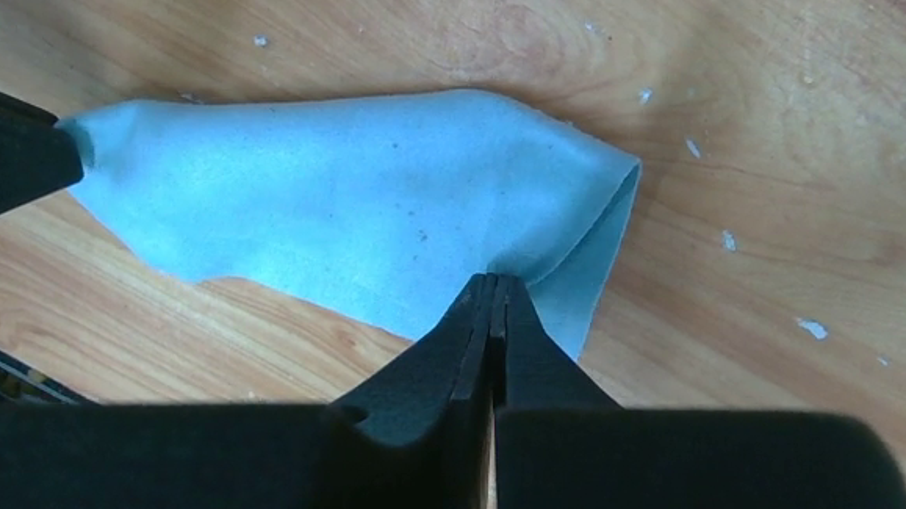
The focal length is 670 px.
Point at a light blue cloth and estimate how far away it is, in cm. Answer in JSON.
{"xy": [352, 201], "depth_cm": 15.1}
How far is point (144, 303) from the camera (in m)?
0.188
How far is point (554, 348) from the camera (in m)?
0.100
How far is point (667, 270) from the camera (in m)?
0.143
